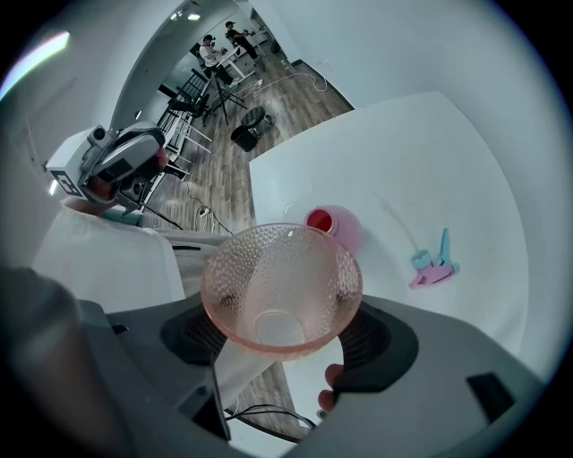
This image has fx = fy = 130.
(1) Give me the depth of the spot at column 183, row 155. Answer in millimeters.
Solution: 2834mm
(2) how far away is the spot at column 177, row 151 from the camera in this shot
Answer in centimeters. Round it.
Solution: 279cm
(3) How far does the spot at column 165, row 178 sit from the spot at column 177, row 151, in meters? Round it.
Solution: 1.10m
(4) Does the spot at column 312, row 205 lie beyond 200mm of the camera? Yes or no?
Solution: Yes
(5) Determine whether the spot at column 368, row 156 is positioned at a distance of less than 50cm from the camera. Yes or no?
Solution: Yes
